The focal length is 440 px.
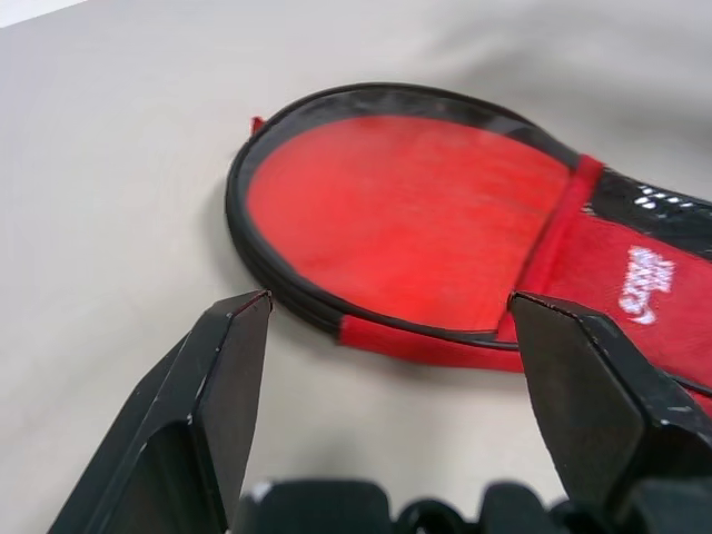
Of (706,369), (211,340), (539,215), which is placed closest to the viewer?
(211,340)

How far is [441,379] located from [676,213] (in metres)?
0.141

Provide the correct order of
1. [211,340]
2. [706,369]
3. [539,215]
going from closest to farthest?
[211,340]
[706,369]
[539,215]

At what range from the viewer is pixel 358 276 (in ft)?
0.565

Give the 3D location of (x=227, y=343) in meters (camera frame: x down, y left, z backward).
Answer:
(0.012, 0.021, -0.072)

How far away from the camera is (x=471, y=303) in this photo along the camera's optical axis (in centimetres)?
16.4

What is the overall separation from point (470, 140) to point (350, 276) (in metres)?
0.122

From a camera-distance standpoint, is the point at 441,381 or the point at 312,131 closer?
the point at 441,381

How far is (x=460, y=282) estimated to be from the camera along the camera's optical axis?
6.82 inches

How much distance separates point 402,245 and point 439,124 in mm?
103

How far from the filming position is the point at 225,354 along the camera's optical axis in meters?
0.071

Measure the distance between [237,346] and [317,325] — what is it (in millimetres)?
91

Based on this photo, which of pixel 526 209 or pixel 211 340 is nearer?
pixel 211 340

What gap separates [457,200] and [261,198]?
3.62 inches

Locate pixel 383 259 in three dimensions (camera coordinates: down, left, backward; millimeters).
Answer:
(-3, -12, -180)

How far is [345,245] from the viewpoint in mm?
185

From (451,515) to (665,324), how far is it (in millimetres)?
138

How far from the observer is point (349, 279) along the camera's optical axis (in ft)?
0.558

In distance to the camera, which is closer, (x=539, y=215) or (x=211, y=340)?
(x=211, y=340)

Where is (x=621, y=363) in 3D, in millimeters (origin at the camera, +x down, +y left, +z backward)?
(15, -41, -68)

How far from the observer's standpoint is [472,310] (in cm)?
16.1

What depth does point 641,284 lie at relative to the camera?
16.7 cm

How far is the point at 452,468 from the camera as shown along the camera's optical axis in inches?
5.30
